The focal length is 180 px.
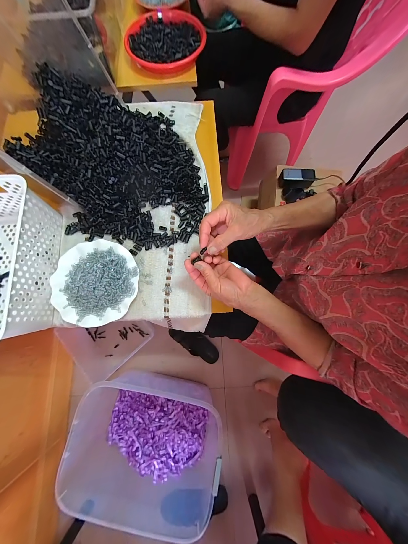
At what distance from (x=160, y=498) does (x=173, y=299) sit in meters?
0.881

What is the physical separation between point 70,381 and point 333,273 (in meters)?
1.063

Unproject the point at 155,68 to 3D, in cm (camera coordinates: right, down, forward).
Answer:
(-14.1, -58.9, 51.8)

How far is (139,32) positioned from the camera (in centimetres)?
55.6

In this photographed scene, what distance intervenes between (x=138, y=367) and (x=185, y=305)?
1.940ft

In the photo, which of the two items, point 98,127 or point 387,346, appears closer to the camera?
point 387,346

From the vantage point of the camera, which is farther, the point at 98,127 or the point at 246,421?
the point at 246,421

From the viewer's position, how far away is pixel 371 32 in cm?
56.1

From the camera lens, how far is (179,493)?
2.371 feet

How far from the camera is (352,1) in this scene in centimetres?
45.9

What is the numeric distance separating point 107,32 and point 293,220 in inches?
33.30

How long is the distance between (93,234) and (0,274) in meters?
0.221

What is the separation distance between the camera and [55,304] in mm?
377

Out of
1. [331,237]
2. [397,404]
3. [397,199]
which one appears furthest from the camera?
[331,237]

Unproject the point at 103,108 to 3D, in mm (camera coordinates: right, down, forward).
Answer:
(-233, -379, 416)

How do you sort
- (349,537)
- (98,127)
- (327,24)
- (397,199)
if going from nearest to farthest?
1. (397,199)
2. (98,127)
3. (327,24)
4. (349,537)

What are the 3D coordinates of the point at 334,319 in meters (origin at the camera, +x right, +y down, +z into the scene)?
(0.200, 0.073, 0.274)

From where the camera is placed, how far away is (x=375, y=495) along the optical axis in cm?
28.5

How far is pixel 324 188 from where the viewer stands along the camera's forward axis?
76.3 cm

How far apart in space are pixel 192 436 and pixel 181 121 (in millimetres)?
1072

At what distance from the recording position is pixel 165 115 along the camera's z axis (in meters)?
0.497

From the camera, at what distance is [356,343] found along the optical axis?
0.779 feet
